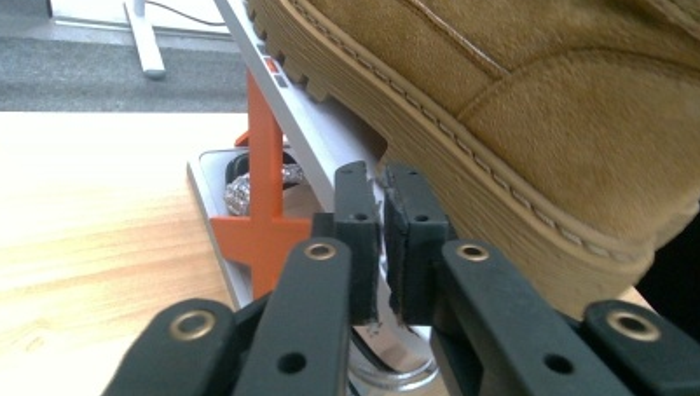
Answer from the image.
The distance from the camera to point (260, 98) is 20.1 centimetres.
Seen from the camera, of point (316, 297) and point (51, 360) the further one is point (51, 360).
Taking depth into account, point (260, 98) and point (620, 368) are 18.8 centimetres apart.
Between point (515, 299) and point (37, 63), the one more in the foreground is point (515, 299).
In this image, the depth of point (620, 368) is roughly 5.2 centimetres.
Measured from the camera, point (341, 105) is 18.9 centimetres away.
